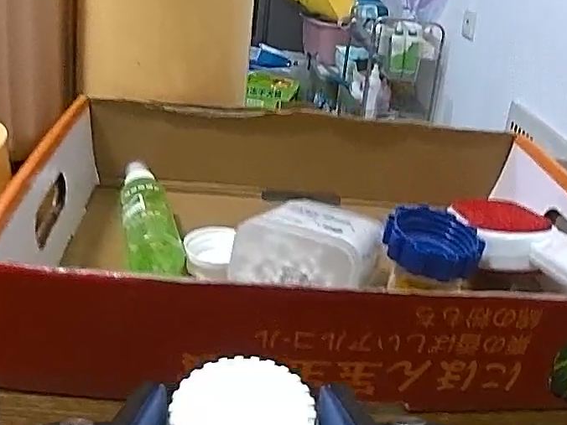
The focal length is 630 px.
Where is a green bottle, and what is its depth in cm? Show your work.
Pixel: (152, 221)
Edge pixels: (121, 224), (175, 217)
Span in pixels = √((175 - 121)² + (224 - 217)²) = 54 px
Actual span ≈ 3.1 cm
Depth = focal length · actual span / span in pixels = 630 · 3.1 / 54 = 36.2 cm
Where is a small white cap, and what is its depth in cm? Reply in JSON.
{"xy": [208, 252], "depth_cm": 36.1}
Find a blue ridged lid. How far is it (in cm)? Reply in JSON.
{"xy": [433, 242], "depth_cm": 31.8}
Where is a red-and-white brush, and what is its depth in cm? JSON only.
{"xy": [542, 246], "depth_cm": 30.3}
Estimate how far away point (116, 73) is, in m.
0.439
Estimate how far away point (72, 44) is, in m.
0.450
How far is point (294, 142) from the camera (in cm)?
44.4
